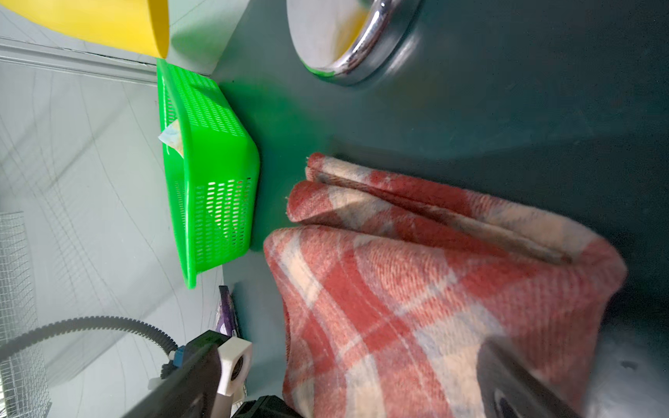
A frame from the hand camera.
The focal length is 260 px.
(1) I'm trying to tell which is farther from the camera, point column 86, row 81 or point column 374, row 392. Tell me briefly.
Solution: My answer is point column 86, row 81.
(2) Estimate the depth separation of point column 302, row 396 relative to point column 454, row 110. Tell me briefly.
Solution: Roughly 7.6 cm.
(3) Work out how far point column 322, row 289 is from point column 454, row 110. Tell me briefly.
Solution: Straight line: 12.7 cm.
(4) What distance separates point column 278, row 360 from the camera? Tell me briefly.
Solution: The depth is 37.0 cm.
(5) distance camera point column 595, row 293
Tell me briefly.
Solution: Roughly 7.6 cm from the viewpoint.
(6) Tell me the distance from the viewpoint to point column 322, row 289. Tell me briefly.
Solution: Roughly 17.3 cm.
